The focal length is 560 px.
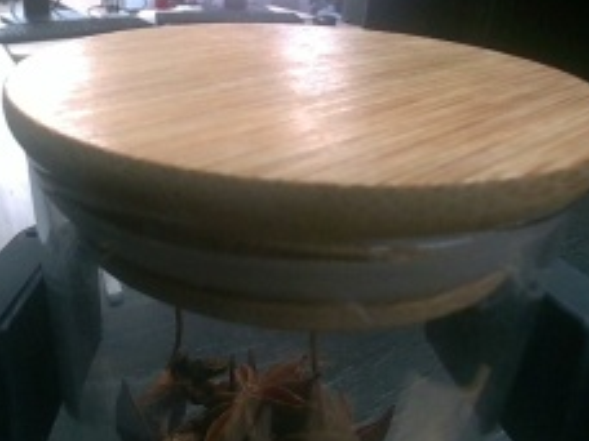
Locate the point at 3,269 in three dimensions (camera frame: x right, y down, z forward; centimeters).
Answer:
(-4.3, 0.7, 7.7)

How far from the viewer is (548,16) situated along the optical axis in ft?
4.075

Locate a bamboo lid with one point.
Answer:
(316,114)

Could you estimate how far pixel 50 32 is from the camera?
141.3 cm

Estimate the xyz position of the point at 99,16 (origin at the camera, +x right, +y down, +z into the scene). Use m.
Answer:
(-0.589, -0.618, 1.621)

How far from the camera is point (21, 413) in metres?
0.072

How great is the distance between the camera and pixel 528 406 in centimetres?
8.6

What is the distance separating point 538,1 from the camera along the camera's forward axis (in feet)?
4.096

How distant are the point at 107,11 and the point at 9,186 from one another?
73.2cm

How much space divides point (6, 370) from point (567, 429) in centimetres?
7.4

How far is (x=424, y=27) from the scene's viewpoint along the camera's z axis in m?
1.338

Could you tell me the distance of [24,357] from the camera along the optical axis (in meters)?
0.072

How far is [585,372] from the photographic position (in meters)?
0.077
